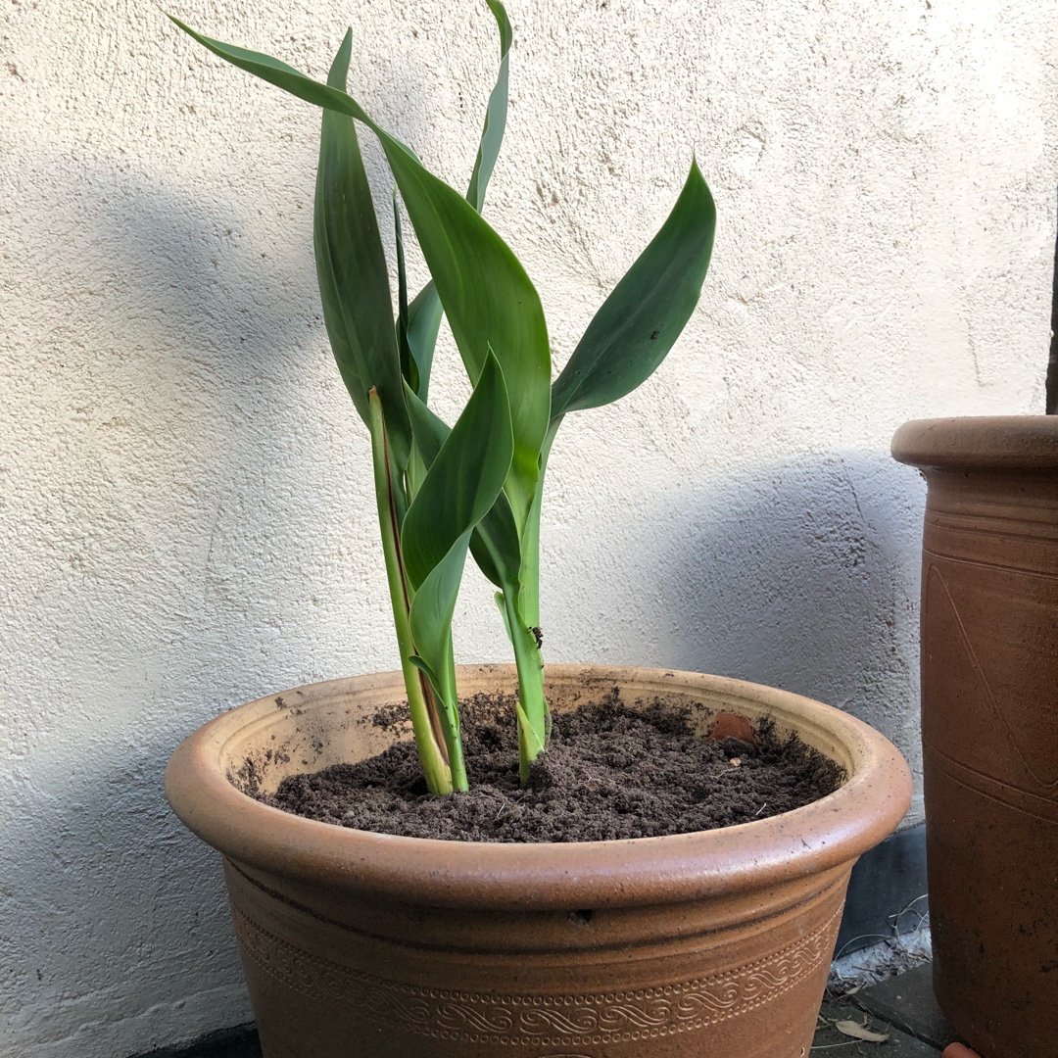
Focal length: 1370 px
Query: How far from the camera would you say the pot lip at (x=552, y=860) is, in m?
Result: 0.676 m.
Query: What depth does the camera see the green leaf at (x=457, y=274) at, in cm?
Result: 78.2 cm.
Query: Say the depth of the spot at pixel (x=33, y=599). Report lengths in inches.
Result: 35.5 in.
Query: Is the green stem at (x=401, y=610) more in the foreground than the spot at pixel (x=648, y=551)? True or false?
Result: True.
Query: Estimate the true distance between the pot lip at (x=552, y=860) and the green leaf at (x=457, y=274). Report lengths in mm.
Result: 330 mm.
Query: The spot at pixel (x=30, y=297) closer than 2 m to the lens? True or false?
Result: True.
